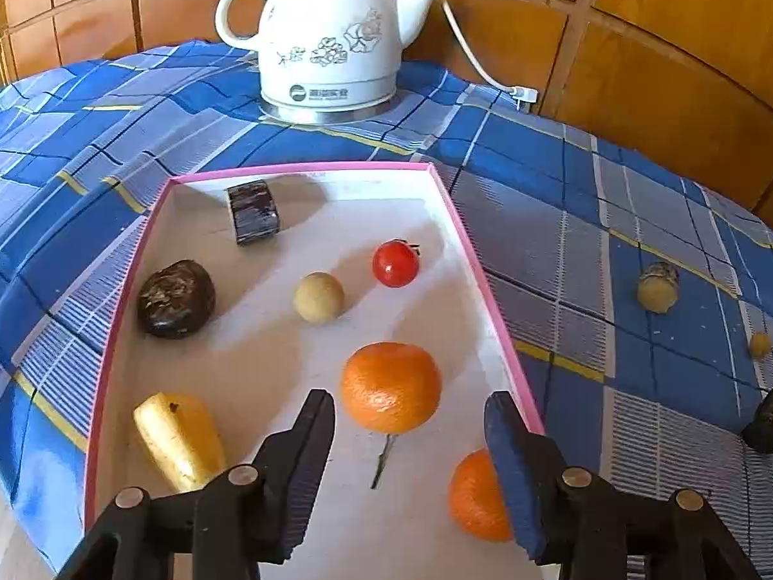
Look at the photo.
Exceeds 56 mm in width: the tan ball at (319,301)? (Y/N)
=> N.
Exceeds 14 mm in width: the small red fruit at (394,263)? (Y/N)
=> Y.
Work out how far the white kettle at (333,31) is from the camera's viewpoint. [mm] Tell me briefly.
=> 285 mm from the camera.
please estimate depth for the tan ball at (319,301)
[mm] Tell me briefly.
=> It's about 189 mm away.
Taking depth into account, what's the distance between the white kettle at (333,31) and the small red fruit at (394,263)? [mm] Tell me briefly.
=> The distance is about 234 mm.
How far does the camera sit from the dark wrinkled fruit at (176,298)? [mm] Tell me briefly.
=> That's 173 mm.
